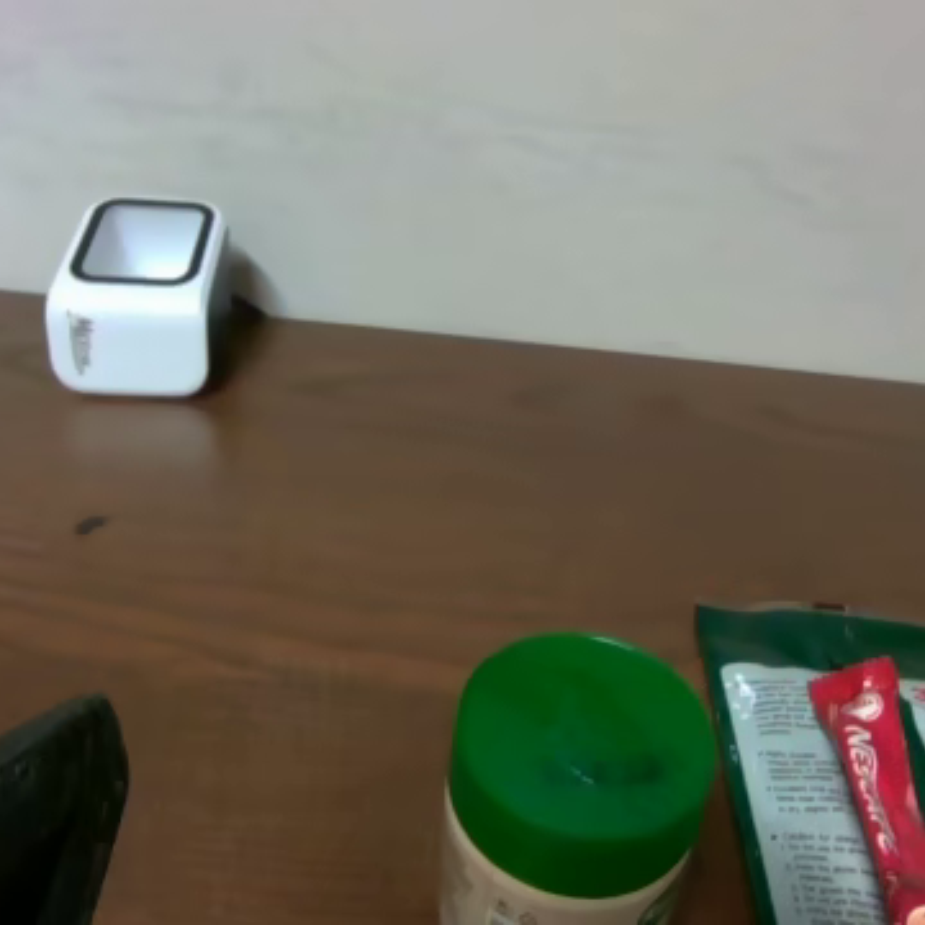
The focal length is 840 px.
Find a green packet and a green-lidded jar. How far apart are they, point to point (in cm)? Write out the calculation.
Green packet: pixel (772, 646), depth ≈ 35.6 cm
Green-lidded jar: pixel (581, 766), depth ≈ 19.8 cm
Difference in the image plane ≈ 9.2 cm
Depth difference = 35.6 − 19.8 = 15.8 cm
Straight-line distance = √(difference in the image plane² + depth difference²) = √(9.2² + 15.8²) = 18.3 cm
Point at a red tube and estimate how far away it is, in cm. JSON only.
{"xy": [856, 695], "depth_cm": 30.3}
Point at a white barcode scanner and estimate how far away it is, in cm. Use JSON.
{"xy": [137, 307], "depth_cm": 46.4}
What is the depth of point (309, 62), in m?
0.532
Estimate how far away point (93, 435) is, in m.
0.453
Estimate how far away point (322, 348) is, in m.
0.580
